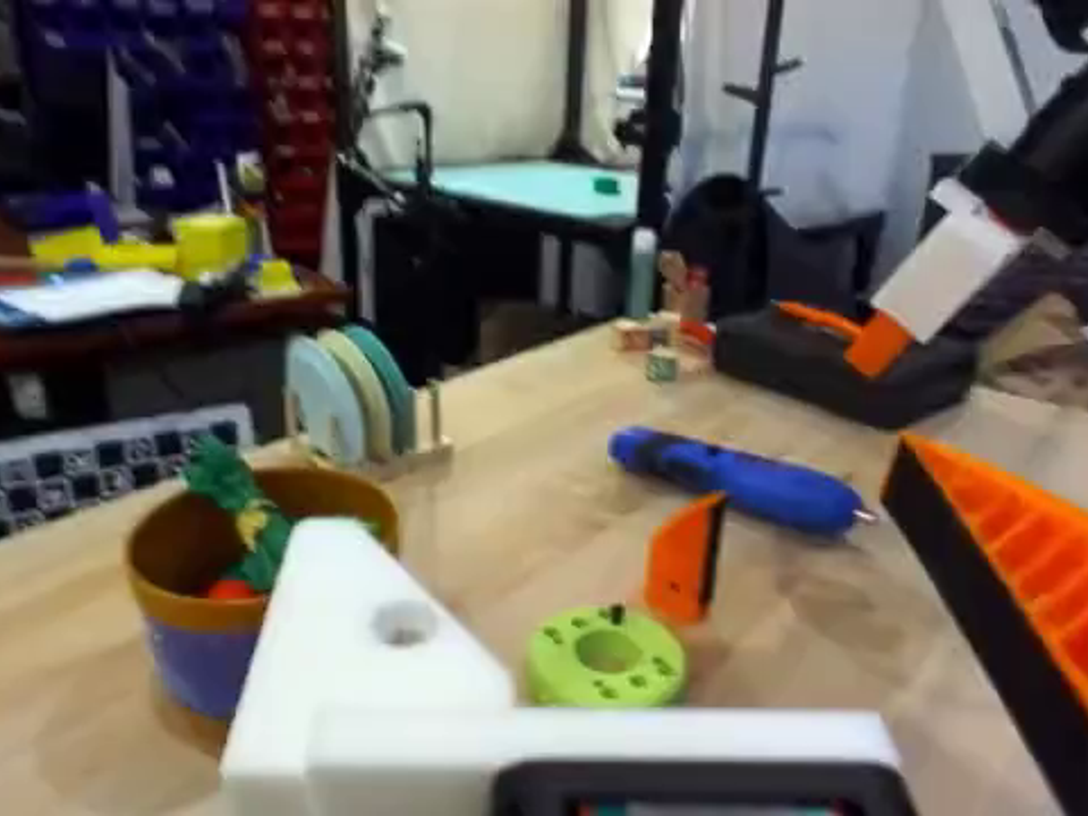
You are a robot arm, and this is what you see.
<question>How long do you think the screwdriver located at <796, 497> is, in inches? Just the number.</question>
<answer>8.4</answer>
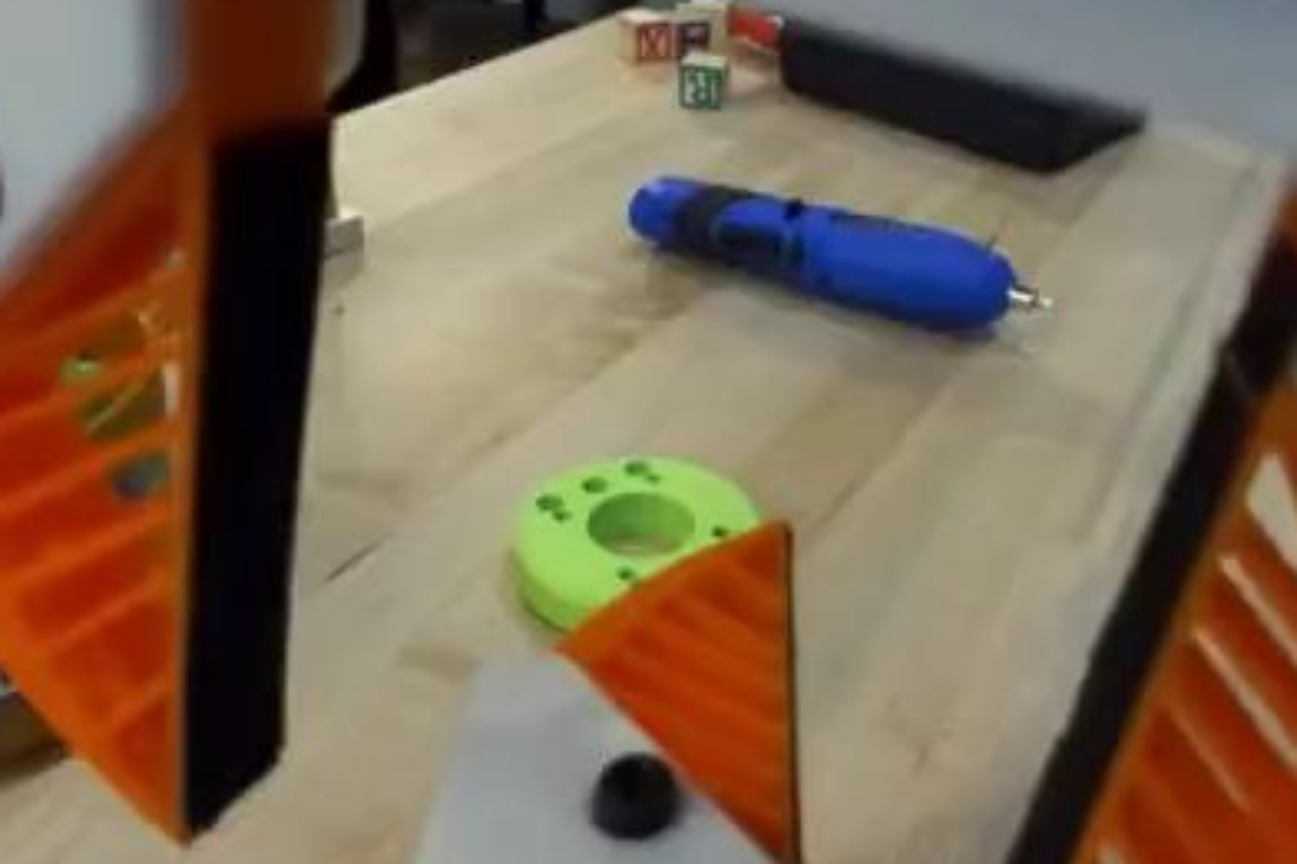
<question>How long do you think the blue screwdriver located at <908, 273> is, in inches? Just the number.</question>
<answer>8.8</answer>
